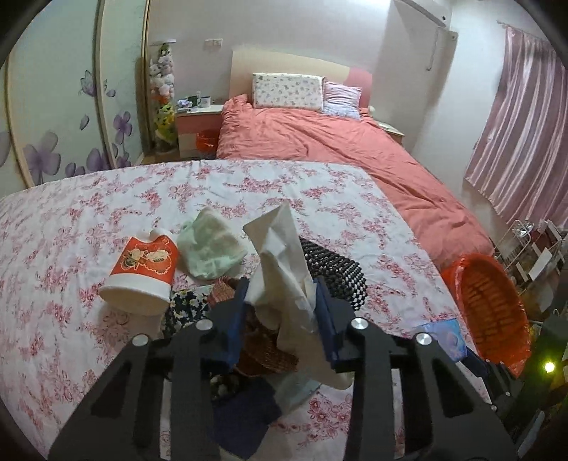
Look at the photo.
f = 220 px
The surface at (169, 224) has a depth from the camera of 0.9ft.
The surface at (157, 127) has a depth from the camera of 5.5ft.
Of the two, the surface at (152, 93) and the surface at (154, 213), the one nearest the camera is the surface at (154, 213).
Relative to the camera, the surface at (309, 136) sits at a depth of 4.3ft.
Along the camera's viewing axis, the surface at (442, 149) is 7.1ft out.
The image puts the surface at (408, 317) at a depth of 0.7ft.
